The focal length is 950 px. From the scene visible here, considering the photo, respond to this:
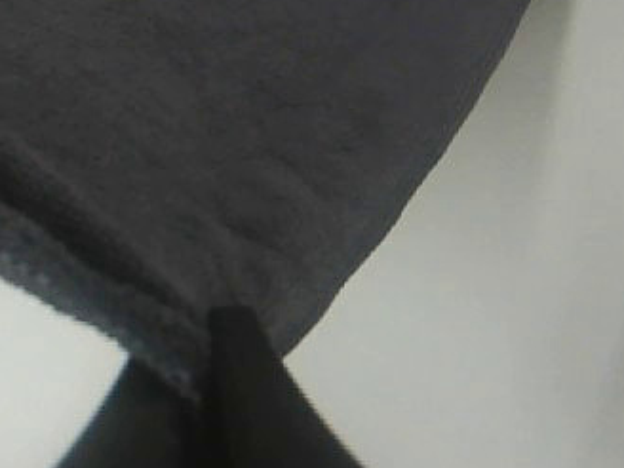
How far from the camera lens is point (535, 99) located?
41.7cm

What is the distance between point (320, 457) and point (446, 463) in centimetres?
34.7

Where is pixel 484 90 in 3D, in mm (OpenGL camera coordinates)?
(74, 62, -419)

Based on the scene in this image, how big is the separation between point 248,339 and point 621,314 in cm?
33.2

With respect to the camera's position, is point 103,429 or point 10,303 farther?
point 10,303

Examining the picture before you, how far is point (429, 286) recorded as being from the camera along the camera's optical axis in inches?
16.60

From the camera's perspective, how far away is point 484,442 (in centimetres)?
41.9

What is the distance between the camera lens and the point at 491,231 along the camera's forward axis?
0.419 metres

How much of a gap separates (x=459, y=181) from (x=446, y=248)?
0.029 metres

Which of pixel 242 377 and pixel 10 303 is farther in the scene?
pixel 10 303

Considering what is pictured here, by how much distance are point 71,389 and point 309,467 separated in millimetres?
375

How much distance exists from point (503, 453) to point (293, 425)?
1.129 feet

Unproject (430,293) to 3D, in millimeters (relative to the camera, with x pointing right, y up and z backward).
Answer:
(50, -25, -422)

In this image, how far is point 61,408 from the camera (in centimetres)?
44.1

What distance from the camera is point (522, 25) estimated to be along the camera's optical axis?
0.418m

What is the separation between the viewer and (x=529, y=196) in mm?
417

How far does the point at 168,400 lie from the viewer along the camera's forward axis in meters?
0.095

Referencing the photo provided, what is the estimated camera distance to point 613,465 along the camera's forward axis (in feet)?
1.358

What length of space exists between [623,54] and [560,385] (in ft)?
0.458

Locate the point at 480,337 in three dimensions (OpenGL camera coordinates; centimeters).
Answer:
(7.0, -4.3, -42.0)
